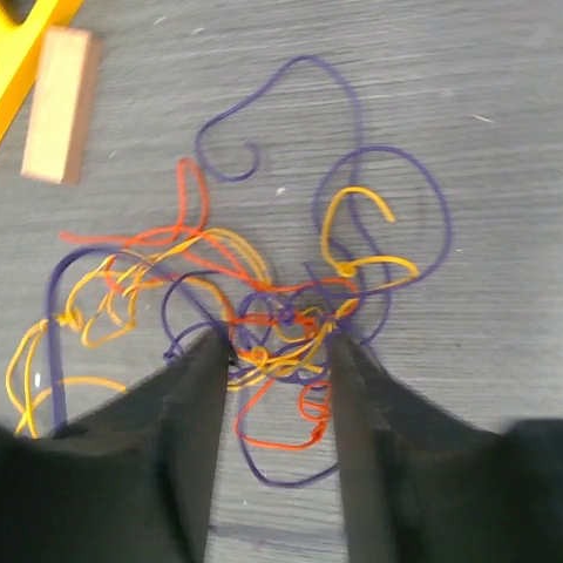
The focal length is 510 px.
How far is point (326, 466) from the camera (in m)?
0.25
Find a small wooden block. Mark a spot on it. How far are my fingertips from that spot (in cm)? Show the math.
Where the fingertips would meet: at (277, 340), depth ~ 14.9 cm
Small wooden block: at (72, 49), depth ~ 25.4 cm
Forward = object depth - fingertip depth = 25.4 - 14.9 = 10.5 cm
Right of the fingertips ~ -10.6 cm
Down from the fingertips ~ -13.5 cm
Total distance = sqrt(forward**2 + right**2 + down**2) = sqrt(10.5**2 + (-10.6)**2 + (-13.5)**2) = 20.1 cm
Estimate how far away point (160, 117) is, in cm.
25.8
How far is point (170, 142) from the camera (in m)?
0.26
